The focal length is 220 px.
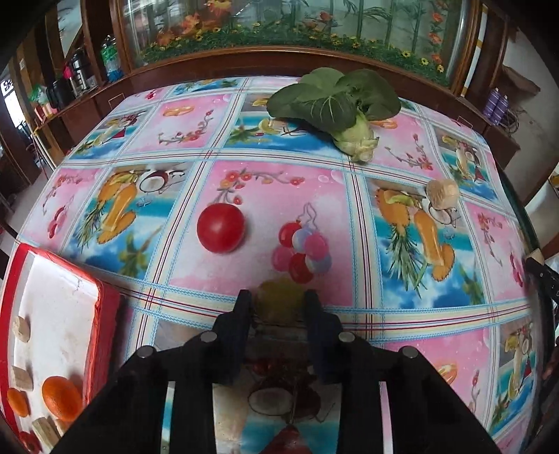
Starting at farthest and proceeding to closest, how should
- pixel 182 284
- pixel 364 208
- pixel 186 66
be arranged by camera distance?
pixel 186 66, pixel 364 208, pixel 182 284

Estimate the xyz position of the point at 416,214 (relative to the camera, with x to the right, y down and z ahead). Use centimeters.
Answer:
(12.6, -2.3, 16.2)

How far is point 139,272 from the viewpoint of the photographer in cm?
13.1

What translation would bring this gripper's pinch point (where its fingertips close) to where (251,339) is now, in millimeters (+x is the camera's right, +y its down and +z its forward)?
(-14, 22, -18)

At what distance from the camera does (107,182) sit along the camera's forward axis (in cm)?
18.1

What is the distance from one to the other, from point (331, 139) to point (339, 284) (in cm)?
16.4

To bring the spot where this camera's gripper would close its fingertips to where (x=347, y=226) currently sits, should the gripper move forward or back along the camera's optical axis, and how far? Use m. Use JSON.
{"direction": "forward", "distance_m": 0.022}

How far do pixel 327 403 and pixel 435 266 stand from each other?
0.424 feet

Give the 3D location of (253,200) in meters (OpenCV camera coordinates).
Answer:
(-0.018, -0.031, 0.164)

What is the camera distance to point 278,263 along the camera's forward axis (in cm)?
13.7

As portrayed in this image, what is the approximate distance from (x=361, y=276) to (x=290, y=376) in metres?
0.077

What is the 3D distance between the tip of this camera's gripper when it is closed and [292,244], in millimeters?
37

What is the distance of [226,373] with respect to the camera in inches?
2.54

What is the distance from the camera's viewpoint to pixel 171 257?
0.138 metres

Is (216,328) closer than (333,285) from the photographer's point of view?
Yes

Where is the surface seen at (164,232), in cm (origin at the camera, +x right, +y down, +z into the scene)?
(-8.6, -0.6, 14.9)

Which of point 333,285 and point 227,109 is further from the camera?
point 227,109

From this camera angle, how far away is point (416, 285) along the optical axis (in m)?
0.129

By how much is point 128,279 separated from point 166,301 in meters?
0.038

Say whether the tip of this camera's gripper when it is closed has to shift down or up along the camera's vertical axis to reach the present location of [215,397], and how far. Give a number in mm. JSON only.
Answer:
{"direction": "down", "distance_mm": 54}

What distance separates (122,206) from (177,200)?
0.062 metres

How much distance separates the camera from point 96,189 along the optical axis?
0.579 feet

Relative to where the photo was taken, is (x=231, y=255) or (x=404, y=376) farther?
(x=231, y=255)

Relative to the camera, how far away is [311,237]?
14.8 centimetres

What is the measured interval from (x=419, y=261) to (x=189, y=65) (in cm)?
116.2

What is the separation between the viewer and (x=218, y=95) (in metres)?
0.254

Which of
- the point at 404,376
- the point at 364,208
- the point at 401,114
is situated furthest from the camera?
the point at 401,114
